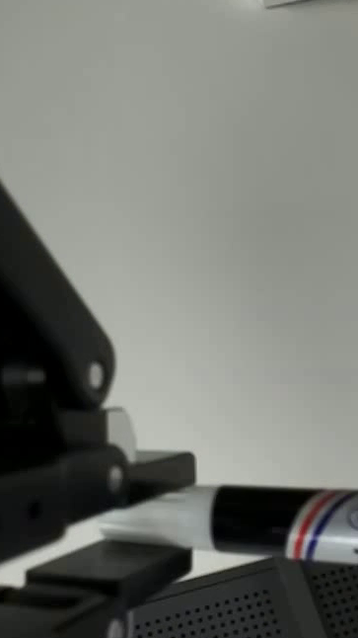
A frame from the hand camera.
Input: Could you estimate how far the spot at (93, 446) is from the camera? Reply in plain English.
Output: 0.123 metres or so.
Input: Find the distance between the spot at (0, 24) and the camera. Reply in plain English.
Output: Maybe 1.393 metres.
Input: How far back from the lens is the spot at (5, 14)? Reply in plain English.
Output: Depth: 1.412 metres.
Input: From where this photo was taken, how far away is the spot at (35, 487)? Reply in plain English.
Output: Maybe 0.097 metres.
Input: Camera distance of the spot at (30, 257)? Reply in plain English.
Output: The camera is 0.106 metres from the spot at (30, 257).
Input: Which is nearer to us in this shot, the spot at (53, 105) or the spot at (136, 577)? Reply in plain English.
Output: It looks like the spot at (136, 577) is nearer.
